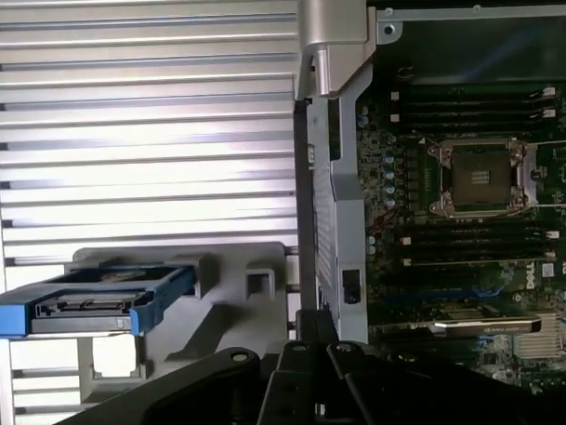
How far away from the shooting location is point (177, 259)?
0.365m

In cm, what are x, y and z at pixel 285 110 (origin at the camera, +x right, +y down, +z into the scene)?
(0.3, -10.4, 37.6)

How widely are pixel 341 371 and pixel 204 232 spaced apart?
29.6cm

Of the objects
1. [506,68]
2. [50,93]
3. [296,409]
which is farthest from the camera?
[50,93]

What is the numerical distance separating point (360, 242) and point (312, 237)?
15.3 centimetres

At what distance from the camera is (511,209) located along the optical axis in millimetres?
355

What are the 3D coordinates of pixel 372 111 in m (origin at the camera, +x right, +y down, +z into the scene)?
(0.086, -0.098, 0.354)

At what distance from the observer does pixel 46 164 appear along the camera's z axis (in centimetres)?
38.1

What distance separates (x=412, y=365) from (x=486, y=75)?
0.327m

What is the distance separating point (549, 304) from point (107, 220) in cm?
45.6

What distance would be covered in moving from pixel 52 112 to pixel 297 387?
15.96 inches

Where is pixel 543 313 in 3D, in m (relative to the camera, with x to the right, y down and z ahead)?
(0.255, 0.099, 0.350)

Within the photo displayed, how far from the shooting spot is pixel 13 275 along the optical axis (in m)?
0.383

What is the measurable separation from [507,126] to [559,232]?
0.386ft

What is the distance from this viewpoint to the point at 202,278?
1.141ft

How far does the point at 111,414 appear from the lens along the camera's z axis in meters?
0.081

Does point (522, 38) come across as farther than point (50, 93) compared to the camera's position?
No

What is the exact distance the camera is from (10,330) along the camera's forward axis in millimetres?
223

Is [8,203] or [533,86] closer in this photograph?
[533,86]

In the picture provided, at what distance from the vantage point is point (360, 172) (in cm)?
35.5

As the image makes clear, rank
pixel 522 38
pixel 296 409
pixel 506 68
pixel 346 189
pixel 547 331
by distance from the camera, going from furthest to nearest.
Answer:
pixel 547 331
pixel 506 68
pixel 522 38
pixel 346 189
pixel 296 409

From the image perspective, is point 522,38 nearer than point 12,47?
Yes

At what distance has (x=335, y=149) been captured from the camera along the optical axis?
223 millimetres
